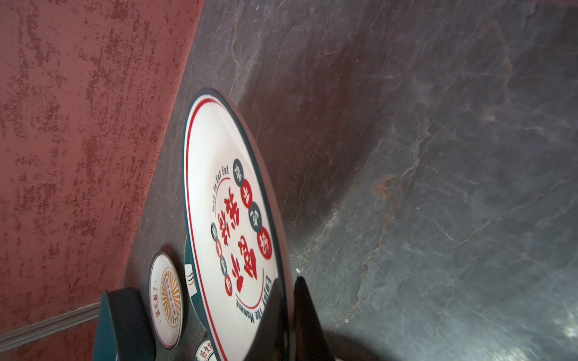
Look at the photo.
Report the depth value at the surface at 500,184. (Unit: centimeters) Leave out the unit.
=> 13.2
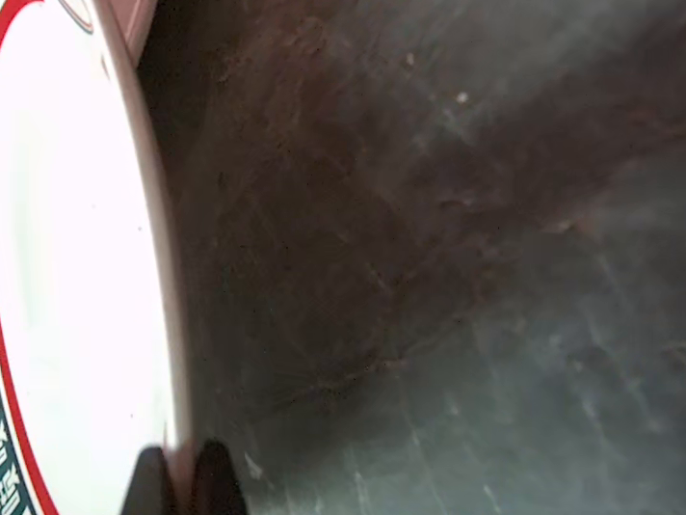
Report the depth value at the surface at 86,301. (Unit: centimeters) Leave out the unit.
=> 15.9
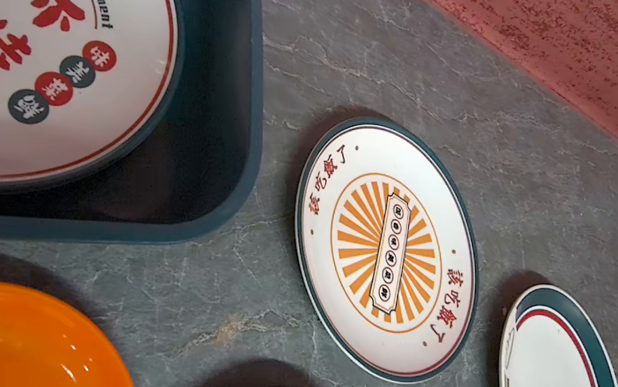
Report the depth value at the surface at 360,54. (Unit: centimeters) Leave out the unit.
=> 40.4
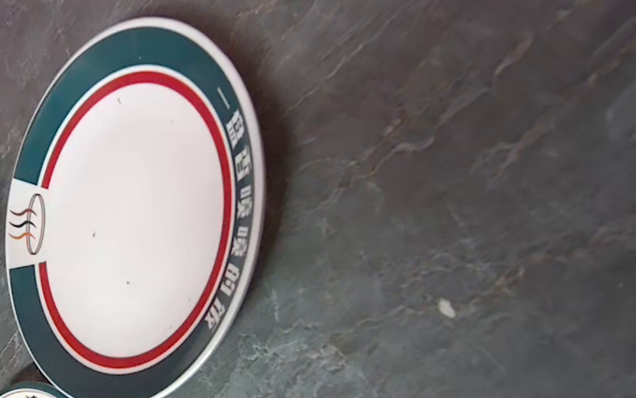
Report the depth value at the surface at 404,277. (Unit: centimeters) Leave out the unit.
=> 19.8
